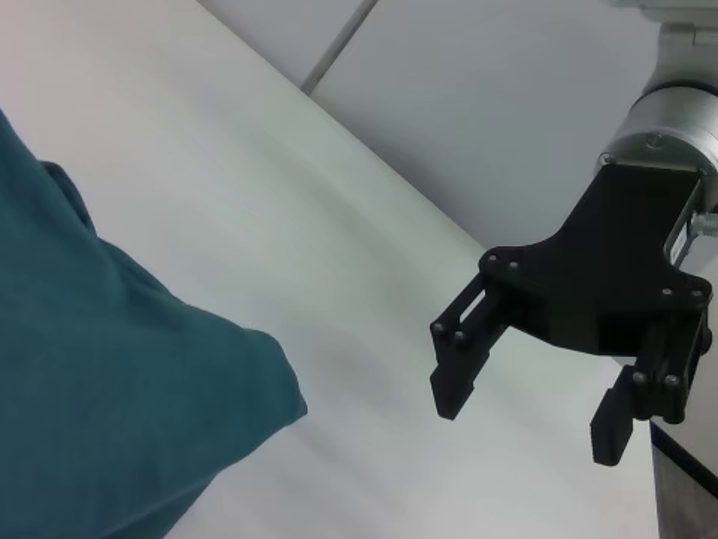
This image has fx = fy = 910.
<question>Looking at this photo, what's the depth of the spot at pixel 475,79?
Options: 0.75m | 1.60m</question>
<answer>0.75m</answer>
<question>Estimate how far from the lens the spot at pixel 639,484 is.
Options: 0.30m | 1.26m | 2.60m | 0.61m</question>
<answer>0.61m</answer>
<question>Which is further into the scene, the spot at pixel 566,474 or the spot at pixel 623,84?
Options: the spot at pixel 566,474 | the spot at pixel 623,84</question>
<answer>the spot at pixel 623,84</answer>
